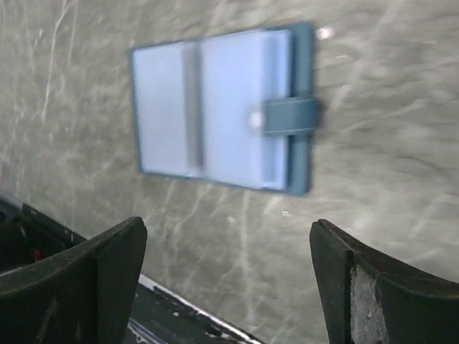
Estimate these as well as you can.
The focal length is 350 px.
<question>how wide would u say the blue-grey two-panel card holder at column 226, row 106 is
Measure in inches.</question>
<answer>Somewhere near 3.8 inches.</answer>
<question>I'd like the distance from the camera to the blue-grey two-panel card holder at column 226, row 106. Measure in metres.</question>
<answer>About 0.225 metres.</answer>
